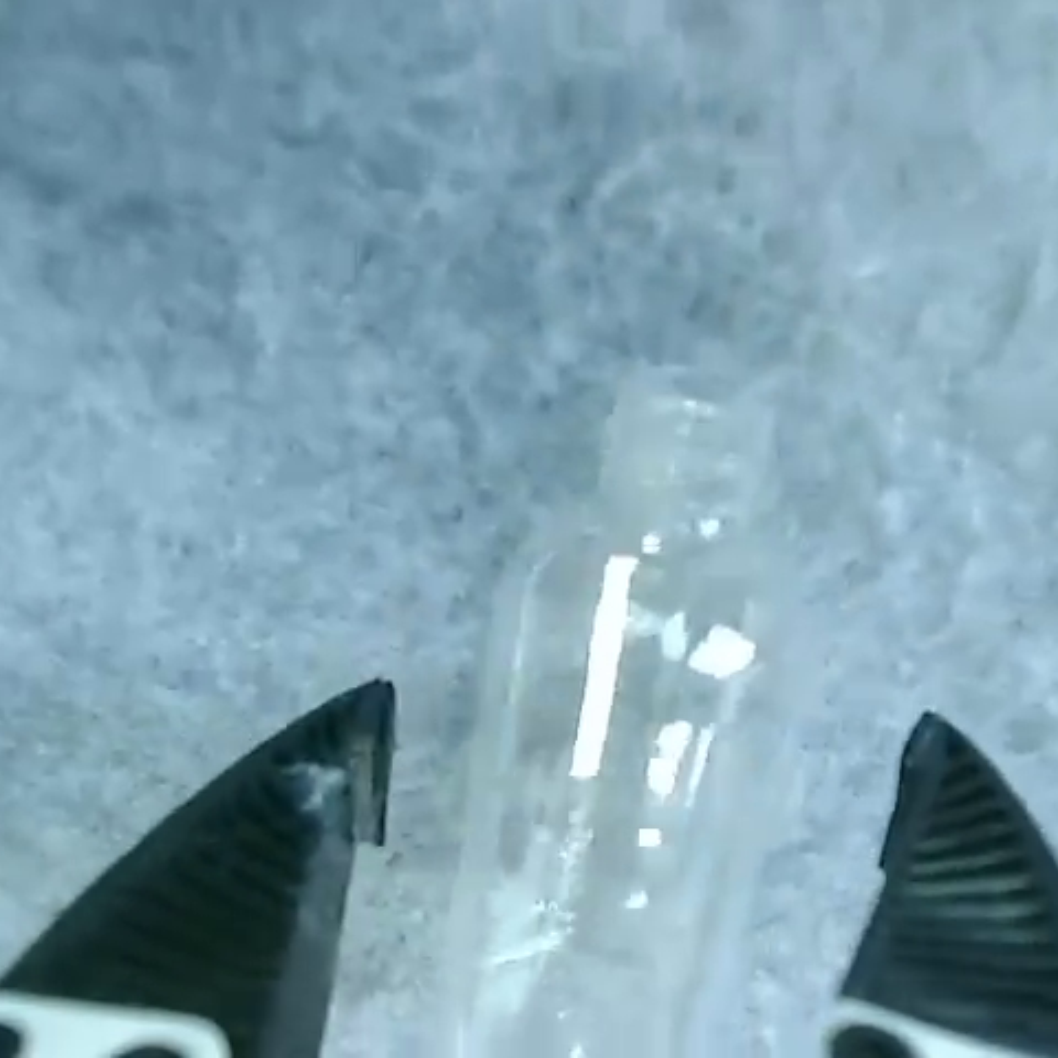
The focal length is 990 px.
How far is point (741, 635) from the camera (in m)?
0.148
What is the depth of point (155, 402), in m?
0.138
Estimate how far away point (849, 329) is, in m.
0.129
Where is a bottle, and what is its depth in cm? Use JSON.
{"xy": [631, 772], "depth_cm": 15.9}
